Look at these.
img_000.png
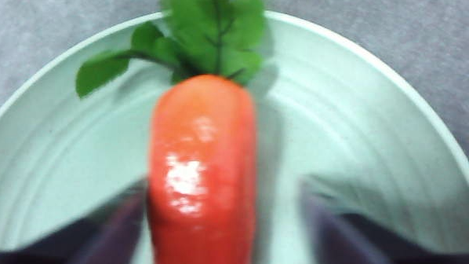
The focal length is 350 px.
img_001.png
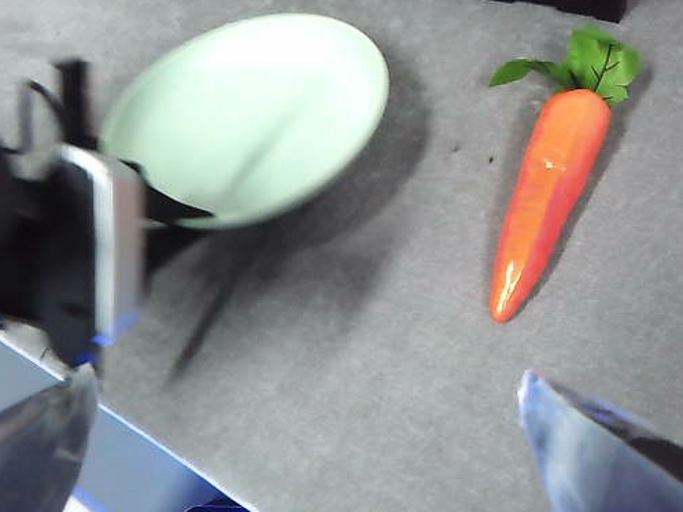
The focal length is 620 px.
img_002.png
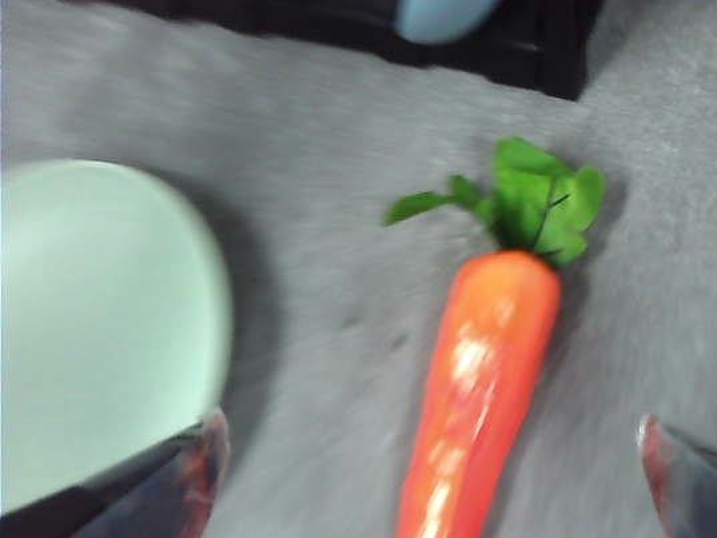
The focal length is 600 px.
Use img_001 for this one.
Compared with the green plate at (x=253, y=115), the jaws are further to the right in the image.
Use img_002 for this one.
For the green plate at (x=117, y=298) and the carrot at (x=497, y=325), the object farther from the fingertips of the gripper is the green plate.
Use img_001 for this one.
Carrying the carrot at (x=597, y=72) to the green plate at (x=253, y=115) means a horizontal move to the left in the frame.
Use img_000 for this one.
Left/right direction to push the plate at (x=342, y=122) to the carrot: left.
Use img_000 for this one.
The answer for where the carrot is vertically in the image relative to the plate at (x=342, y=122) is down.
